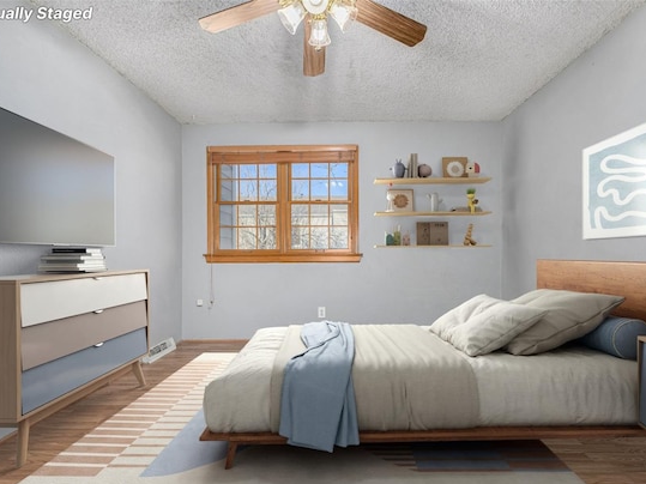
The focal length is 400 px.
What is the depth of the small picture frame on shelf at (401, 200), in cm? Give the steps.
Edges: (386, 198), (413, 198)
Actual size: about 30.5 cm
Size in the image = 413 - 386 = 27 px
Distance = focal length * actual size / size in the image = 400 * 30.5 / 27 = 451.9 cm
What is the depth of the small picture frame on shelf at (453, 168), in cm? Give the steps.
Edges: (441, 166), (467, 166)
Actual size: about 29.7 cm
Size in the image = 467 - 441 = 26 px
Distance = focal length * actual size / size in the image = 400 * 29.7 / 26 = 456.9 cm
